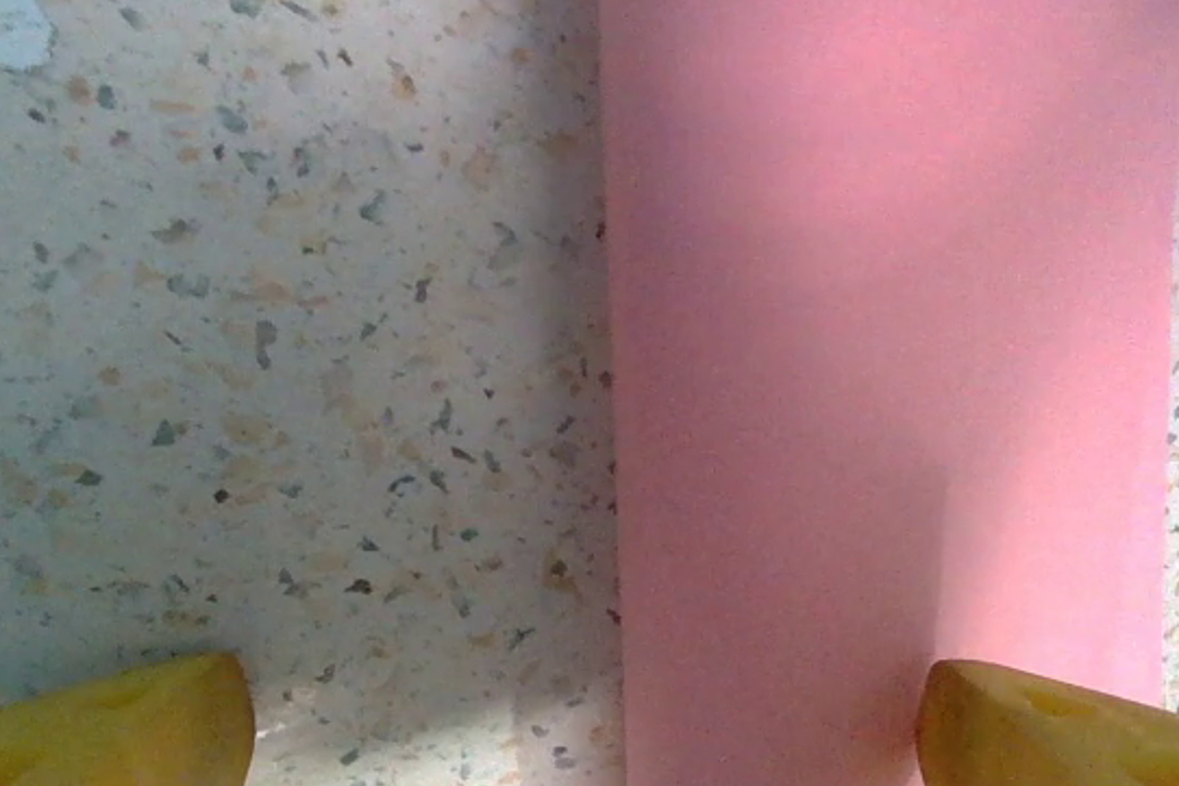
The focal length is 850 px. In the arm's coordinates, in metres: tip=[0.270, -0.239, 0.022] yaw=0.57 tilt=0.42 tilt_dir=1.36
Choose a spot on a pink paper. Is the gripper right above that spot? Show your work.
Pink paper: at (897, 96)
Going straight down, the gripper lands at: (553, 657)
Error right in the image ≈ 0.038 m
Error up in the image ≈ 0.066 m
Image right, in the arm's axes = (cos(yaw), sin(yaw)) = (cos(0.57), sin(0.57)) = (0.842, 0.540)
Image up, in the arm's axes = (-sin(yaw), cos(yaw)) = (-0.540, 0.842)
Move = error right × image right + error up × image up = 0.038 × (0.842, 0.540) + 0.066 × (-0.540, 0.842) = (-0.004, 0.076) m
Goal = tip + move = (0.270, -0.239) + (-0.004, 0.076) = (0.266, -0.163) m
Length of the move = √((-0.004)² + 0.076²) = 0.076 m
Lined up (within 0.02 m)? 0.076 ≥ 0.02, so no
